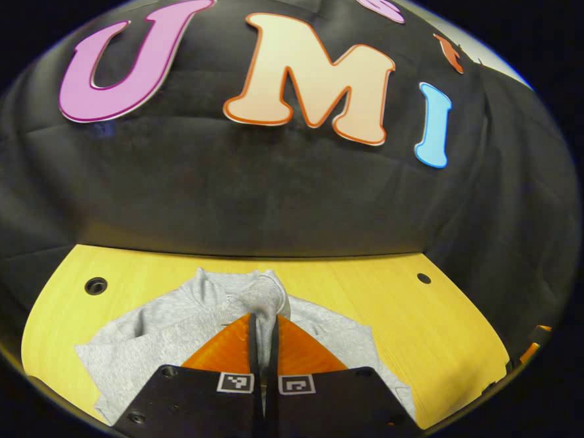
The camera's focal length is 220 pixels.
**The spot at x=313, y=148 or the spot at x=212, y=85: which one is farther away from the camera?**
the spot at x=313, y=148

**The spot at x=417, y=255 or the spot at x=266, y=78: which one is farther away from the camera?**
the spot at x=417, y=255

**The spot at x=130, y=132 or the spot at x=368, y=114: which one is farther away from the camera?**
the spot at x=368, y=114

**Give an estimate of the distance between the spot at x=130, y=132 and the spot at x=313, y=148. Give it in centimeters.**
35.9 cm

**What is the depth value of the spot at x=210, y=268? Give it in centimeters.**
43.6 cm

